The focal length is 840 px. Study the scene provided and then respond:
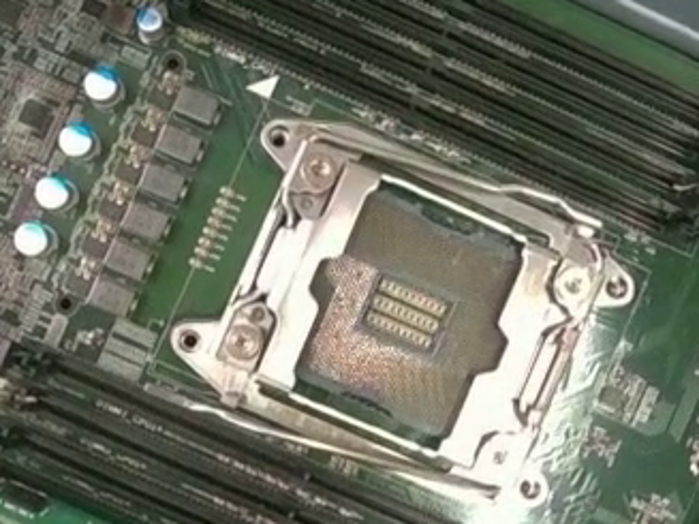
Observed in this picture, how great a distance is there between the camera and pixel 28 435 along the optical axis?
0.200m

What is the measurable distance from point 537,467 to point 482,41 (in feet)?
0.359

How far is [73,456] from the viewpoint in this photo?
202 millimetres

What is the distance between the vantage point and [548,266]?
21.7 cm

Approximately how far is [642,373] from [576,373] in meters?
0.018

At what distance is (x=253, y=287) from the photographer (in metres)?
0.211

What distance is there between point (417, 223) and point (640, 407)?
0.247 ft

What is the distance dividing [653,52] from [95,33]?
0.144 m

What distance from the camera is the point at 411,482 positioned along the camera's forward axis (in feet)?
0.703

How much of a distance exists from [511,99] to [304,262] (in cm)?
6.8

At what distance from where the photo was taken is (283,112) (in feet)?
0.715

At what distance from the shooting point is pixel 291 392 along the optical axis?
20.8cm

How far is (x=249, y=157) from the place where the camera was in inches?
8.50

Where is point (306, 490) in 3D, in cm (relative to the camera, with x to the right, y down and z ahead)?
(-1.1, 5.8, 21.2)

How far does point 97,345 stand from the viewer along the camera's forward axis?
0.209 metres

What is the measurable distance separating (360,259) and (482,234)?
0.105 ft

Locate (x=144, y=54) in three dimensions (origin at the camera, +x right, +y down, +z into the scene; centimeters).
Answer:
(-5.3, -5.3, 21.5)

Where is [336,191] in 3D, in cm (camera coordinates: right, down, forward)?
(-0.3, -1.7, 21.0)
